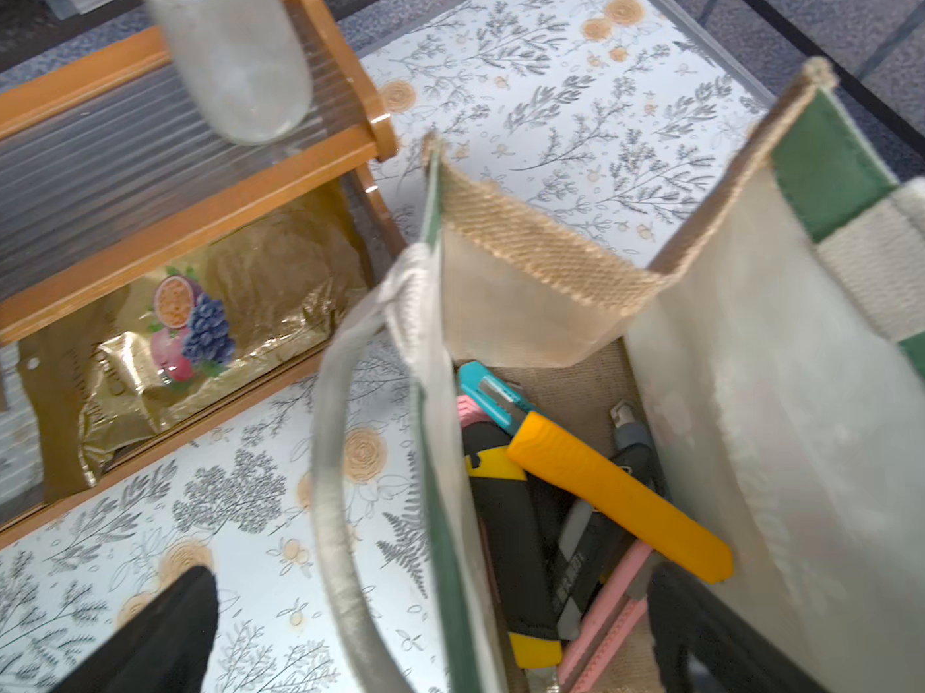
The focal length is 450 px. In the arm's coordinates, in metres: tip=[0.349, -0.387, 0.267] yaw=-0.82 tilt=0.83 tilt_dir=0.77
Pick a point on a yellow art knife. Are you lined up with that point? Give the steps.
Yellow art knife: pixel (619, 496)
Spot straight below the gripper: (434, 532)
Offset right in the picture ≈ 0.117 m
Offset up in the picture ≈ 0.021 m
Picture right, in the arm's axes = (cos(yaw), sin(yaw)) = (cos(-0.82), sin(-0.82)) = (0.682, -0.731)
Picture up, in the arm's axes = (-sin(yaw), cos(yaw)) = (0.731, 0.682)
Move = offset right × picture right + offset up × picture up = 0.117 × (0.682, -0.731) + 0.021 × (0.731, 0.682) = (0.095, -0.071) m
Goal = tip + move = (0.349, -0.387) + (0.095, -0.071) = (0.444, -0.458) m
Length of the move = √(0.095² + (-0.071)²) = 0.119 m
Lined up (within 0.02 m)? 0.119 ≥ 0.02, so no
